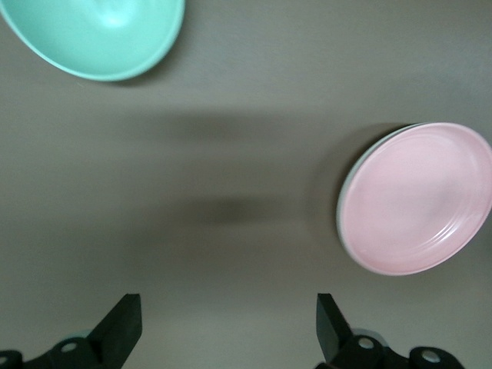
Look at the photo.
Ignoring sideways offset, the pink plate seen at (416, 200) is ahead of the fingertips along the tool axis by 21.1 centimeters.
From the wrist cam's viewpoint, getting the tool on the pink plate means going up.
Taken left-right from the claw, the pink plate is located 22.1 centimeters to the right.
